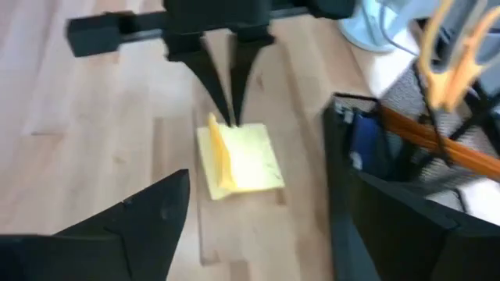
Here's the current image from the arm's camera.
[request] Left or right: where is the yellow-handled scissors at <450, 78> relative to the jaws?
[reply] Right.
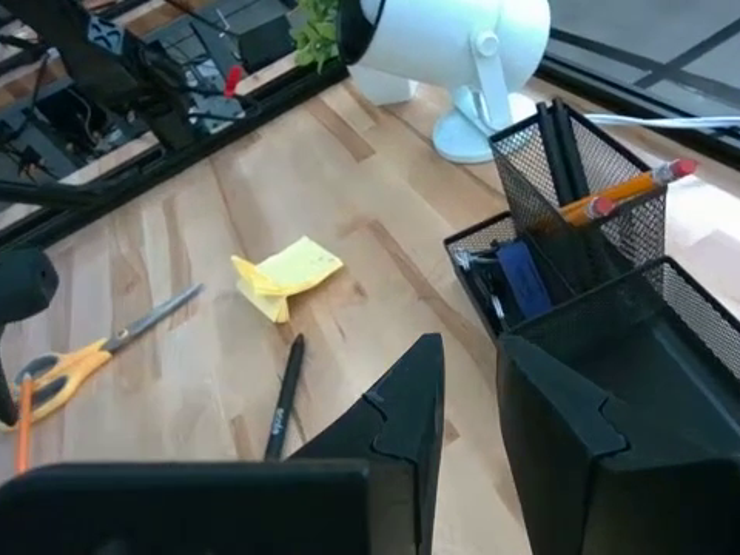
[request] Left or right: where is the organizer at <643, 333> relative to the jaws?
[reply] Right.
